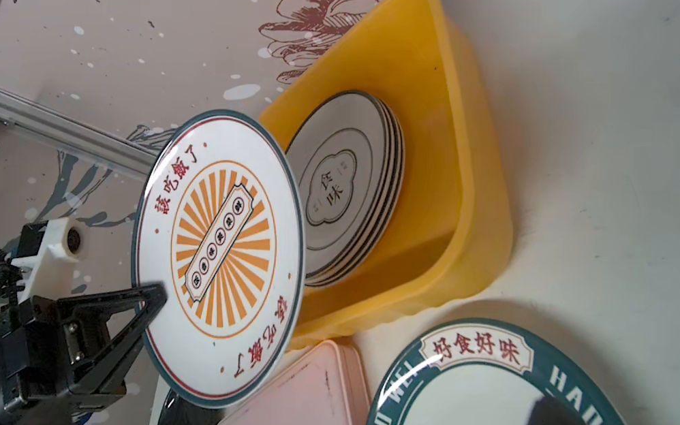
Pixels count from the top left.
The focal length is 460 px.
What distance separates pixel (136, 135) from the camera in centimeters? 76.9 centimetres
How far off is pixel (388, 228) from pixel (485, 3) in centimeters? 20.2 centimetres
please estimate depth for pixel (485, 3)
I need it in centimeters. 39.5 centimetres
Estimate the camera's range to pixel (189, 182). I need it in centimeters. 33.9 centimetres
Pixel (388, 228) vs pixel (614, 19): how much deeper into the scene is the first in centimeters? 9.7 centimetres
